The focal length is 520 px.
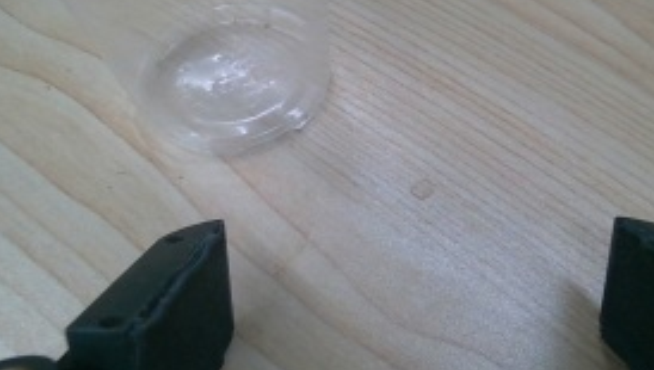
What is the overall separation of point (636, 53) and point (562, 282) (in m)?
0.075

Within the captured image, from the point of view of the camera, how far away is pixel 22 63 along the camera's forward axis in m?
0.148

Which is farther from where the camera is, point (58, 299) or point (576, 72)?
point (576, 72)

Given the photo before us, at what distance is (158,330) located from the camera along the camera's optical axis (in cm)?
6.3

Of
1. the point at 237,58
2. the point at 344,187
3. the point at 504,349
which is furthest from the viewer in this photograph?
the point at 237,58

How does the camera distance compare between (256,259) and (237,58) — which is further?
(237,58)

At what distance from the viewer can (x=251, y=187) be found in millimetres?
121

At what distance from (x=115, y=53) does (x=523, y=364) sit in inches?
5.08

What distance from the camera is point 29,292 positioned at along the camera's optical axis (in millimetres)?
111

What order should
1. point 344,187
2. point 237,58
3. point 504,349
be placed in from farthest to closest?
point 237,58, point 344,187, point 504,349

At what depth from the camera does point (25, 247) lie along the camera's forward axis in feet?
0.383

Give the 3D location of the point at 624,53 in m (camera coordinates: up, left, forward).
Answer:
(0.036, -0.081, 0.137)

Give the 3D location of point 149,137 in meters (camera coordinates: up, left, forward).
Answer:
(0.011, 0.043, 0.131)

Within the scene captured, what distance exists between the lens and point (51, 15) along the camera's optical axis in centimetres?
15.9

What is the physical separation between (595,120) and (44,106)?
0.139 metres

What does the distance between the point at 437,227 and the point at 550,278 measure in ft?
0.084

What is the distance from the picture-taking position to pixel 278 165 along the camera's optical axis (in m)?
0.124

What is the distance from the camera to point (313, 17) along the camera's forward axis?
0.491ft

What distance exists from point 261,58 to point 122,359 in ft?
0.322

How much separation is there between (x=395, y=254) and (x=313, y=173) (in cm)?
2.8

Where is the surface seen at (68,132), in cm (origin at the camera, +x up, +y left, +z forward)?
(1.3, 6.3, 13.4)

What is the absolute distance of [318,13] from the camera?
150 millimetres
